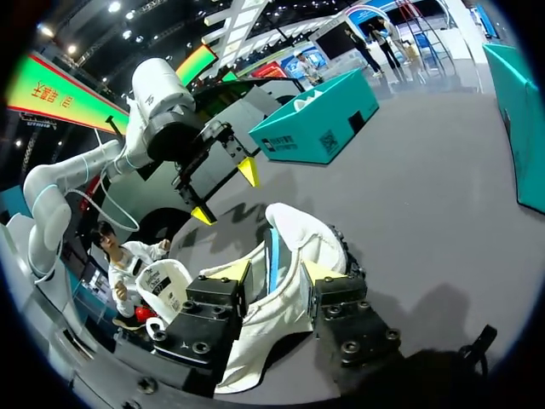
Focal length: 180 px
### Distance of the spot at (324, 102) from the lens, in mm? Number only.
363

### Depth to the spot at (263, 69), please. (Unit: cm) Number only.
565.3

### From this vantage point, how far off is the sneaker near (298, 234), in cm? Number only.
13.1

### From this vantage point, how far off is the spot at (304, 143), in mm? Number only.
413

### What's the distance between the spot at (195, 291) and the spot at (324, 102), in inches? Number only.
16.4

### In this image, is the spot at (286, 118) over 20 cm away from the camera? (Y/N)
Y

